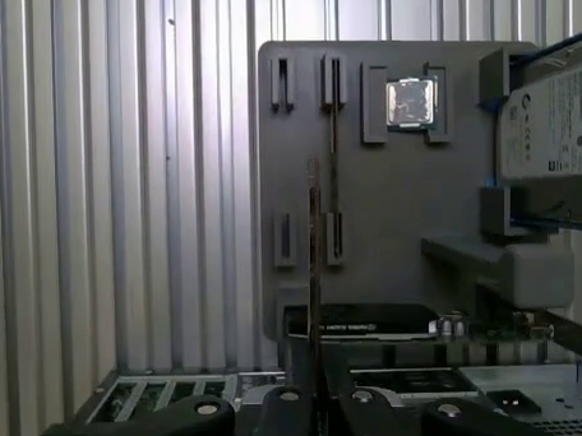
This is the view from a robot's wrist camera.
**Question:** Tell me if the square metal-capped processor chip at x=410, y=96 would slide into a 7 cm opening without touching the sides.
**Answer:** Yes

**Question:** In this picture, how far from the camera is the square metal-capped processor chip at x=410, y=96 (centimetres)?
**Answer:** Roughly 35.2 cm

